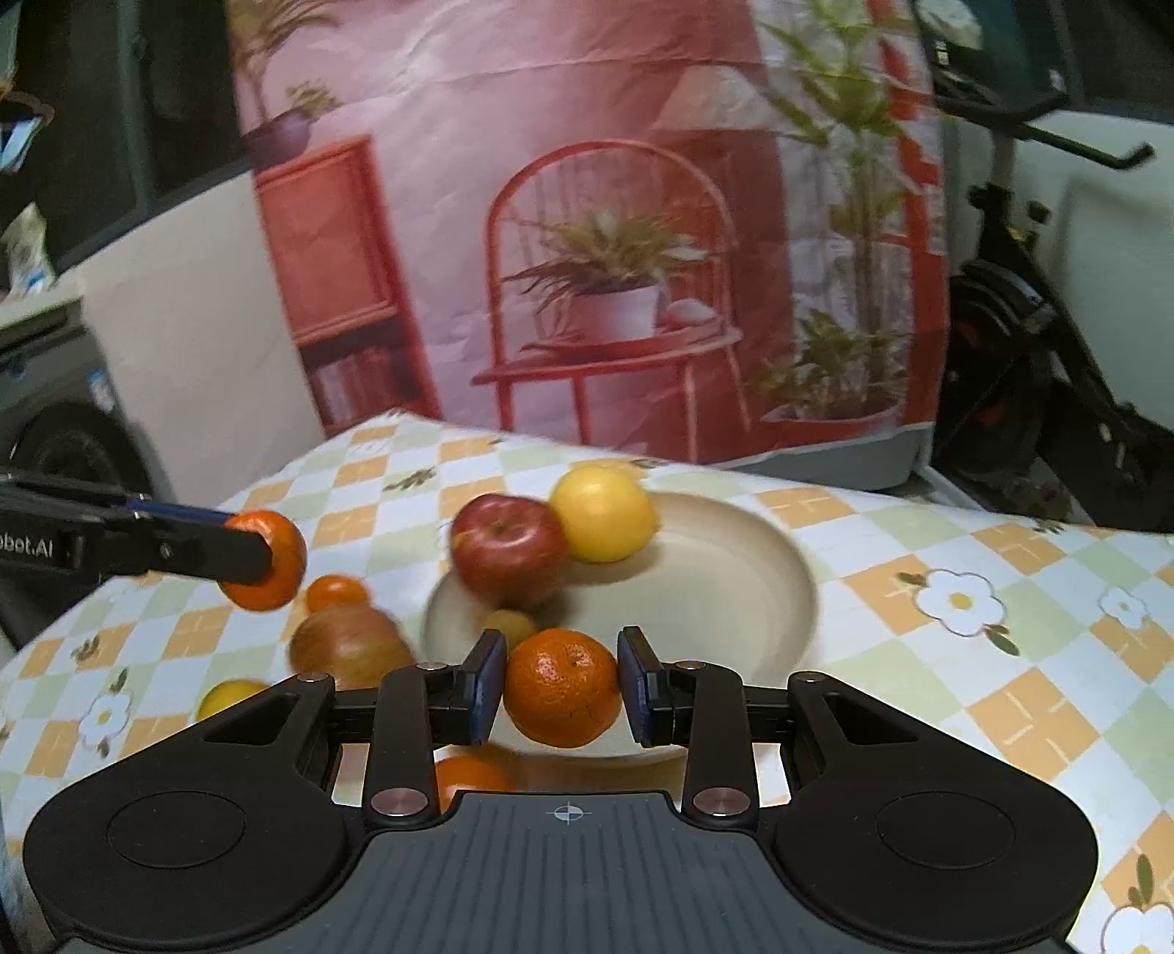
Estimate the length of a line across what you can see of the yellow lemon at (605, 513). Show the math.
Physical size ≈ 5.7 cm
Edge pixels: (585, 466), (624, 557)
Size in the image = √((624 − 585)² + (557 − 466)²) = 99 px
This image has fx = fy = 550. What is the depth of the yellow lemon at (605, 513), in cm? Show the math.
Distance = focal length × physical size / size in the image = 550 × 5.7 / 99 = 31.7 cm
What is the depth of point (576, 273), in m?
0.817
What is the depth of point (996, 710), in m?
0.176
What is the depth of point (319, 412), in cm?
86.5
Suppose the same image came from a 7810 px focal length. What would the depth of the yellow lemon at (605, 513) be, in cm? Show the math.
Distance = focal length × physical size / size in the image = 7810 × 5.7 / 99 = 449.7 cm
